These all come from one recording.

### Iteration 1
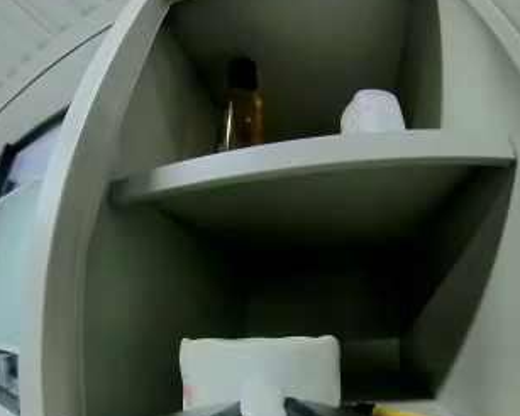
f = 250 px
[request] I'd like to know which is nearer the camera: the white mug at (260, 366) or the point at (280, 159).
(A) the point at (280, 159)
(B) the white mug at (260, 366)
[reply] (B) the white mug at (260, 366)
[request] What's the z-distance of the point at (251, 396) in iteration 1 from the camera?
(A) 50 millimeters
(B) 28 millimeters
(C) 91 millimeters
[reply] (C) 91 millimeters
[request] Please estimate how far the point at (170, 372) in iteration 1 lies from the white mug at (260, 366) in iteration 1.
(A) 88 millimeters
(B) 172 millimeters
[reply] (B) 172 millimeters

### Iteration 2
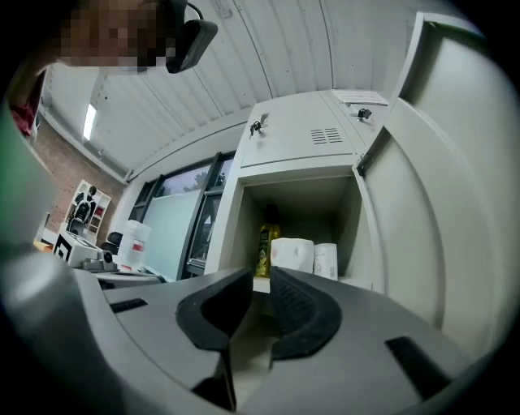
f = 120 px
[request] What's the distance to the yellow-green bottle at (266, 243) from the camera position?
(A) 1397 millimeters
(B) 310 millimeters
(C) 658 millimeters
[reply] (B) 310 millimeters
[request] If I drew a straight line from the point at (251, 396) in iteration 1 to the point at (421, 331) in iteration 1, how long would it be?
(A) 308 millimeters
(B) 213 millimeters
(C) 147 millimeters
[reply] (A) 308 millimeters
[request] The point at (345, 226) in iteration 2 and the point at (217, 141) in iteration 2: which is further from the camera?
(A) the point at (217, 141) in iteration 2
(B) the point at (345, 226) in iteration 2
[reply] (A) the point at (217, 141) in iteration 2
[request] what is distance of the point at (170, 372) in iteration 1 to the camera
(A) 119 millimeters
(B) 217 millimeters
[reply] (B) 217 millimeters
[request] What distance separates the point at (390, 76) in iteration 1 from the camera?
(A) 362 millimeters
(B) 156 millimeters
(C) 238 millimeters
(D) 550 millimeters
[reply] (A) 362 millimeters
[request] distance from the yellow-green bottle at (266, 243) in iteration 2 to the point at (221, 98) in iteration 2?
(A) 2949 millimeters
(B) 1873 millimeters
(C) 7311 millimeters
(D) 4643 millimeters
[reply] (B) 1873 millimeters
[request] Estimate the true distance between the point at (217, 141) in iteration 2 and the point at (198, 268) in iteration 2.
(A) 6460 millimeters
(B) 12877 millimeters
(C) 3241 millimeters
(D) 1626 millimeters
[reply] (D) 1626 millimeters
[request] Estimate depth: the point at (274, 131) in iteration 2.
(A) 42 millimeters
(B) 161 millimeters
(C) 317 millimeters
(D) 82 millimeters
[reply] (C) 317 millimeters
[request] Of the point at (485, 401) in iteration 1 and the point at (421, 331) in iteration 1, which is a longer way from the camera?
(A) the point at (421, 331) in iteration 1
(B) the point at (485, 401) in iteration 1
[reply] (A) the point at (421, 331) in iteration 1
